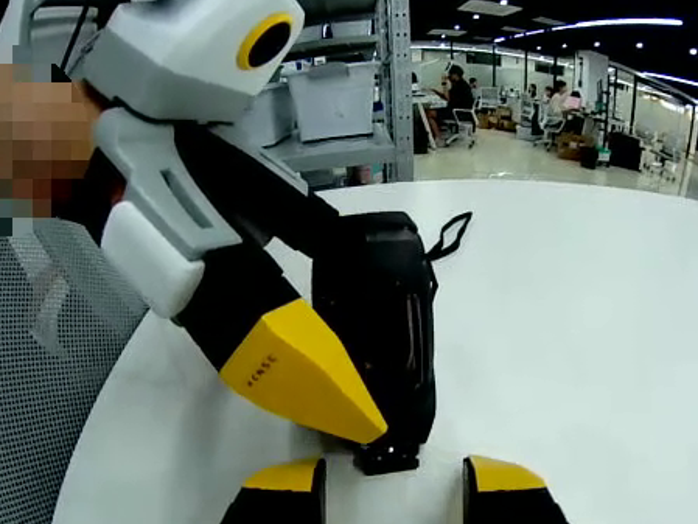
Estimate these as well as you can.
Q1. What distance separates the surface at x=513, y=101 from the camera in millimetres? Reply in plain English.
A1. I'd estimate 4784 mm.

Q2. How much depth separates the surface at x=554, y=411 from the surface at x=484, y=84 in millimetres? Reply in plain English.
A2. It's 4934 mm farther away.

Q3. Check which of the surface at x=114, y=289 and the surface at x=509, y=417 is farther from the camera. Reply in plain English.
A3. The surface at x=114, y=289 lies farther out.

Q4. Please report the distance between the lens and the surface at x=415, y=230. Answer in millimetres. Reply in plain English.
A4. Roughly 126 mm.

